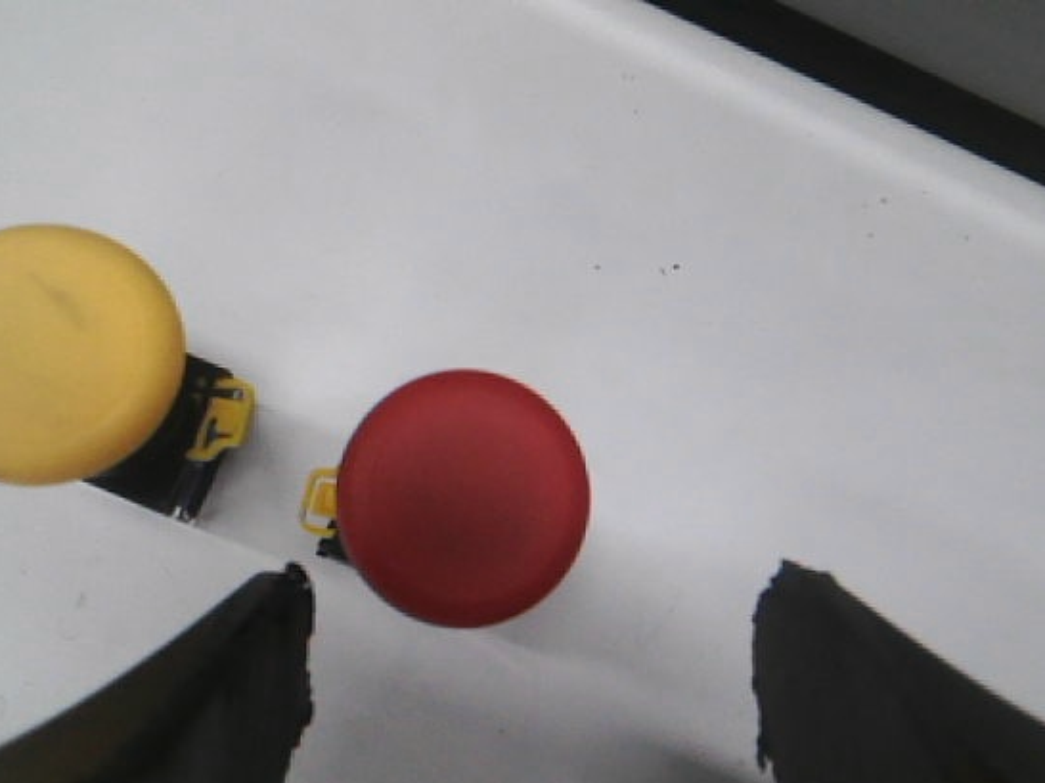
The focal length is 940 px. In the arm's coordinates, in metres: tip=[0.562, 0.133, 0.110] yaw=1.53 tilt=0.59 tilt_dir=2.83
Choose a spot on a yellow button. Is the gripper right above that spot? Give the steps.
Yellow button: pixel (56, 353)
Spot straight below the gripper: (447, 657)
Offset right in the picture ≈ -0.066 m
Offset up in the picture ≈ 0.044 m
Picture right, in the arm's axes = (cos(yaw), sin(yaw)) = (cos(1.53), sin(1.53)) = (0.041, 0.999)
Picture up, in the arm's axes = (-sin(yaw), cos(yaw)) = (-0.999, 0.041)
Move = offset right × picture right + offset up × picture up = -0.066 × (0.041, 0.999) + 0.044 × (-0.999, 0.041) = (-0.047, -0.064) m
Goal = tip + move = (0.562, 0.133) + (-0.047, -0.064) = (0.515, 0.069) m
Distance to move = √((-0.047)² + (-0.064)²) = 0.079 m
Lined up (within 0.02 m)? 0.079 ≥ 0.02, so no
